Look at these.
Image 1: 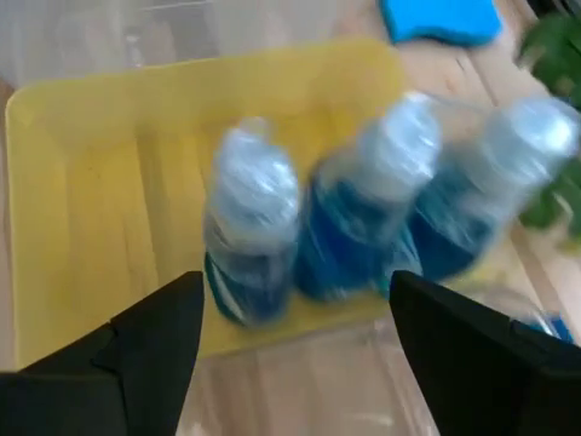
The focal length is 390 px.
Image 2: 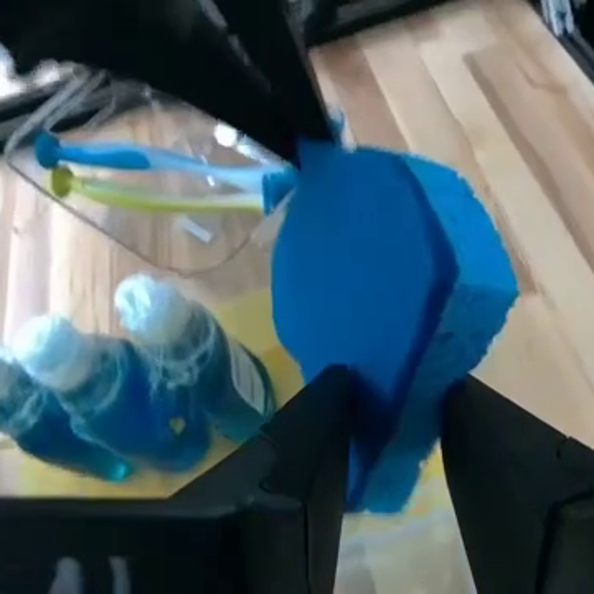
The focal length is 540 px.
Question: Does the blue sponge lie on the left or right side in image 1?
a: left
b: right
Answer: b

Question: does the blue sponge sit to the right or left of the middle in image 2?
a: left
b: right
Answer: b

